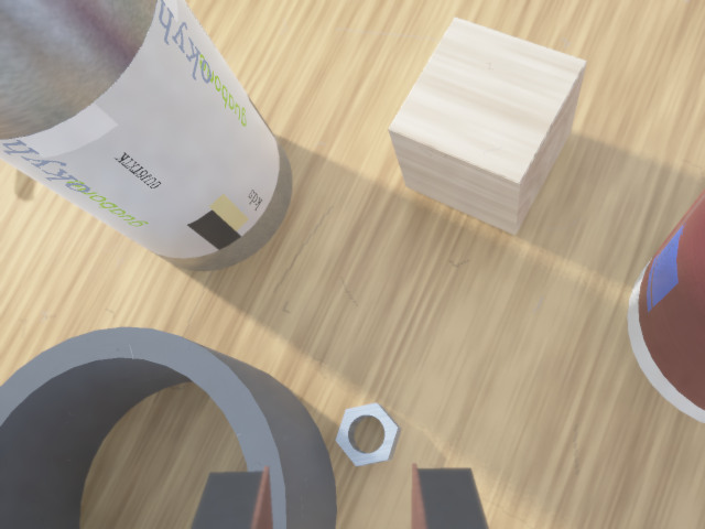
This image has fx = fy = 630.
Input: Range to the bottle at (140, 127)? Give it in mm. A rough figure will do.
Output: The bottle at (140, 127) appears at a camera distance of 139 mm.
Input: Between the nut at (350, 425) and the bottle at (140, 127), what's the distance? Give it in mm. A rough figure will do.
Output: Measured point to point, the nut at (350, 425) and the bottle at (140, 127) are 100 mm apart.
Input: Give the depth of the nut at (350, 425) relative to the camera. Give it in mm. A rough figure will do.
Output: The depth of the nut at (350, 425) is 183 mm.
